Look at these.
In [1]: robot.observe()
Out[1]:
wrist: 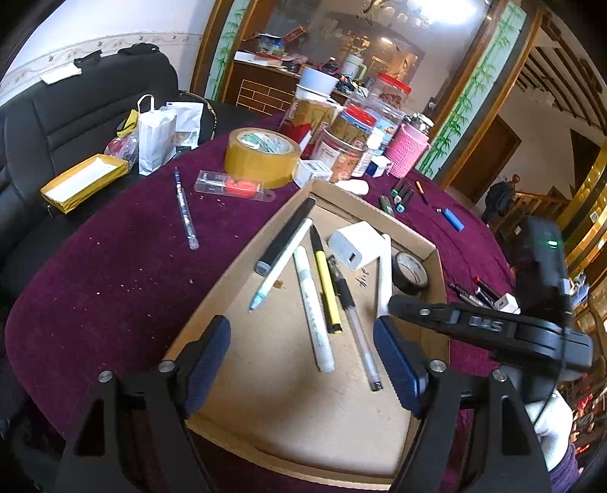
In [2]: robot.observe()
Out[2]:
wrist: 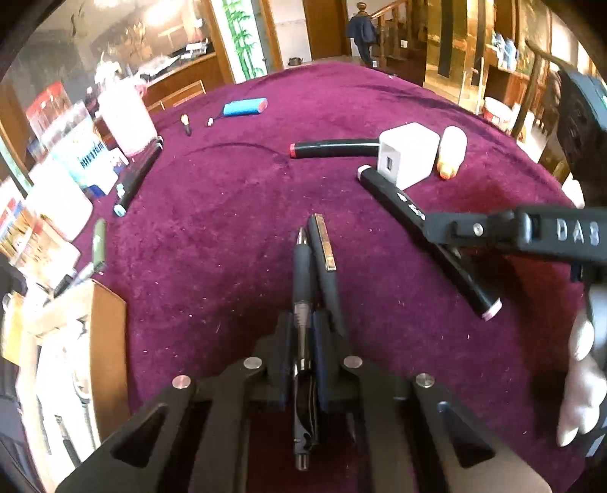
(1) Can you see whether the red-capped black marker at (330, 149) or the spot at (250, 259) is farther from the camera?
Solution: Of the red-capped black marker at (330, 149) and the spot at (250, 259), the one sitting further away is the red-capped black marker at (330, 149).
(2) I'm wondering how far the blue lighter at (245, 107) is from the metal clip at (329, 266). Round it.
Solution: The vector from the metal clip at (329, 266) to the blue lighter at (245, 107) has a length of 33 centimeters.
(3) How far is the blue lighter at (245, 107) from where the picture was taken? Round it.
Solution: The depth of the blue lighter at (245, 107) is 32 centimeters.
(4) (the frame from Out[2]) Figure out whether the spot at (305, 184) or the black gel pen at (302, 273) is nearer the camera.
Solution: For the black gel pen at (302, 273) versus the spot at (305, 184), closer to the camera is the black gel pen at (302, 273).
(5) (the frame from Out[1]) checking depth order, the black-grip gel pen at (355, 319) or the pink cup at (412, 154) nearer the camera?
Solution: Measured from the camera, the closer of the black-grip gel pen at (355, 319) and the pink cup at (412, 154) is the black-grip gel pen.
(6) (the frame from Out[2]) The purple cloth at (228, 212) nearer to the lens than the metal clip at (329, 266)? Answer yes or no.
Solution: no
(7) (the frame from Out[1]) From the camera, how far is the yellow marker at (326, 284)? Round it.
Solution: The distance from the camera to the yellow marker at (326, 284) comes out to 22 centimeters.
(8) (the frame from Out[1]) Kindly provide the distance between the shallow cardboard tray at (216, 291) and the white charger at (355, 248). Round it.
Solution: The vector from the shallow cardboard tray at (216, 291) to the white charger at (355, 248) has a length of 15 centimeters.
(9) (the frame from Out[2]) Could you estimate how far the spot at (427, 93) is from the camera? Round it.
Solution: The camera is separated from the spot at (427, 93) by 33 centimeters.
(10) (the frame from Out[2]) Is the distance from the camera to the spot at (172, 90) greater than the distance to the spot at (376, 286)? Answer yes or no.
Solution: yes
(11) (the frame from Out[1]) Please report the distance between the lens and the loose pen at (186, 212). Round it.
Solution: Measured from the camera, the loose pen at (186, 212) is 23 centimeters away.
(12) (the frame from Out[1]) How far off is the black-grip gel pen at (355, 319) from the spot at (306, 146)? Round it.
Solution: From the spot at (306, 146) to the black-grip gel pen at (355, 319) it is 31 centimeters.
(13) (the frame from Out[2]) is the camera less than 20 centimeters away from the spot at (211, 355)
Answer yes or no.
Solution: yes
